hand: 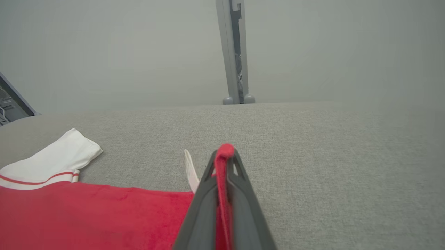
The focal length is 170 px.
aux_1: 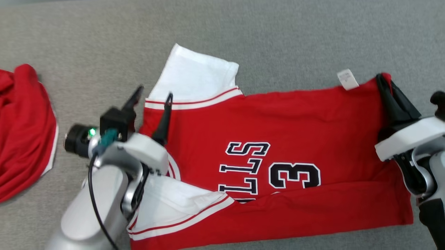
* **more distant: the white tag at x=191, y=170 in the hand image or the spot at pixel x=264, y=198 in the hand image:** the white tag at x=191, y=170 in the hand image
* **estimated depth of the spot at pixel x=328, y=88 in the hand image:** 21.0 in
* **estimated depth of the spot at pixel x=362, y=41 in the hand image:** 17.3 in
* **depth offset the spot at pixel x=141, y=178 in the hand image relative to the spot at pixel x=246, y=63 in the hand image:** -13.5 in
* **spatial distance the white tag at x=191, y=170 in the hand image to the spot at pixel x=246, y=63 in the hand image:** 17.8 in
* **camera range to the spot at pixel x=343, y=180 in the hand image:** 6.4 in
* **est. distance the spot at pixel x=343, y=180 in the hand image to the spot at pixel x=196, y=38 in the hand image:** 20.5 in
